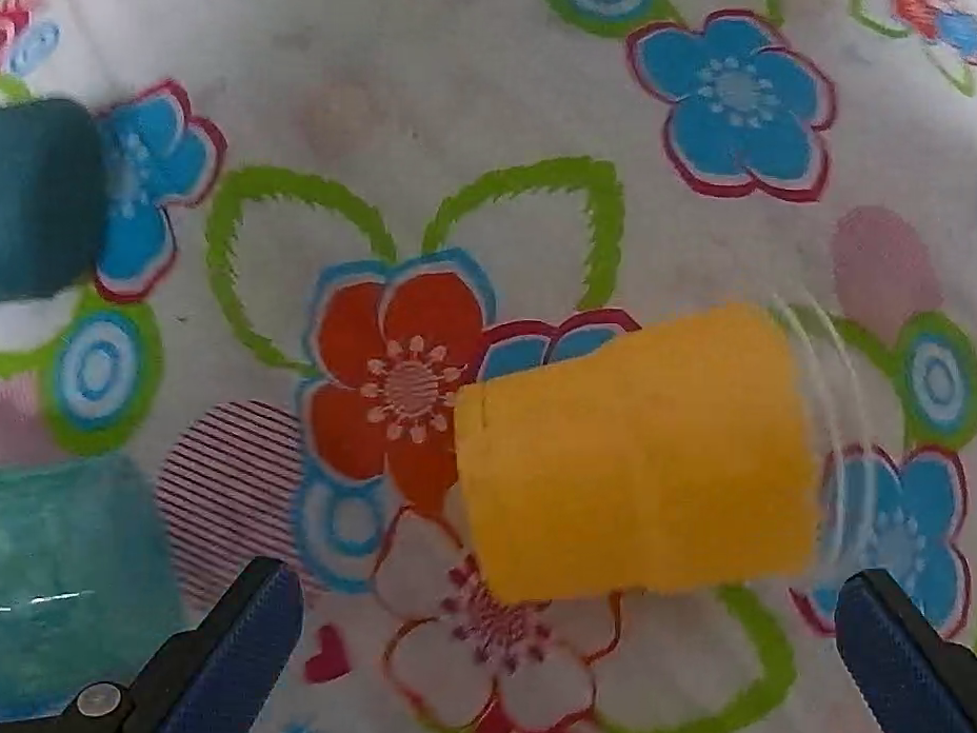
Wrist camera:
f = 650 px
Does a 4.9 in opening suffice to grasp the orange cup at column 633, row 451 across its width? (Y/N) Y.
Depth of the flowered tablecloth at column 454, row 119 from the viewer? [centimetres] I'd estimate 19.6 cm.
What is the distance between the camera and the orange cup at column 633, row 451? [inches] Close to 4.9 in.
